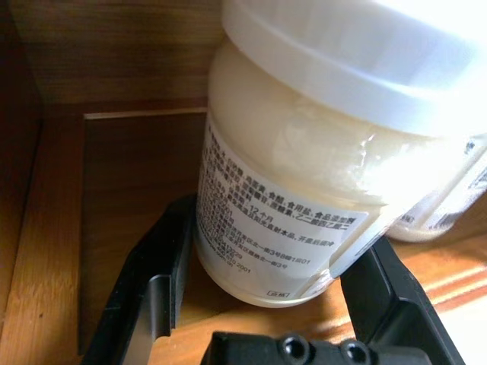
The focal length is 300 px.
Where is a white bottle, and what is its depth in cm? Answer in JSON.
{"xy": [332, 108], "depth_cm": 5.0}
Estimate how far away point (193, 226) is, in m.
0.09
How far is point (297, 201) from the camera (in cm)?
5.9
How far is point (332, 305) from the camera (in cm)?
11.2
